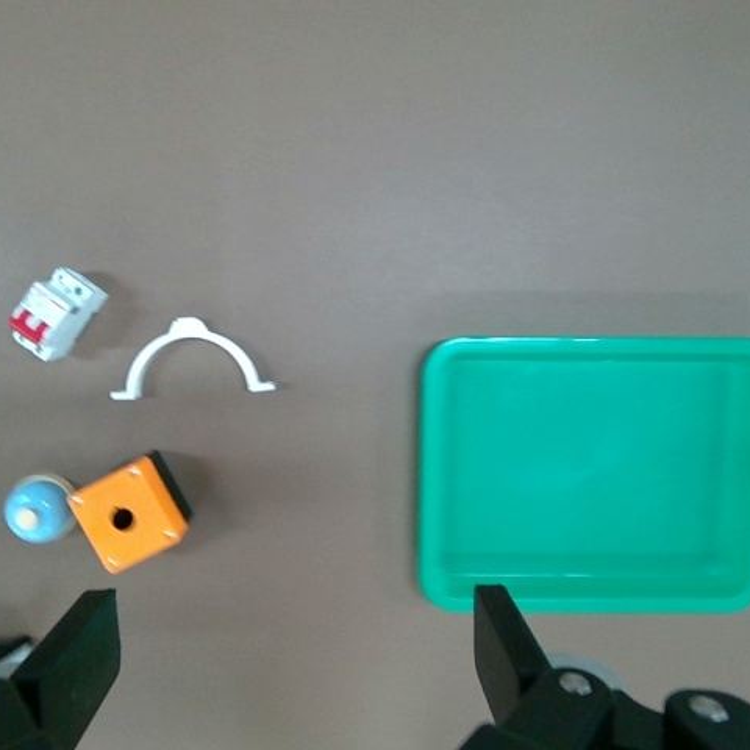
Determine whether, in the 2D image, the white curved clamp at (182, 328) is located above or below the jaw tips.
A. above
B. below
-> A.
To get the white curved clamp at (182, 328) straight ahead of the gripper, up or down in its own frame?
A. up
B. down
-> A.
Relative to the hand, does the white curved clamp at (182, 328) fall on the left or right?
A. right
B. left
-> B.
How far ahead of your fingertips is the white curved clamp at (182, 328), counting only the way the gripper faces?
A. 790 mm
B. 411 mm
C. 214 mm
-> B.
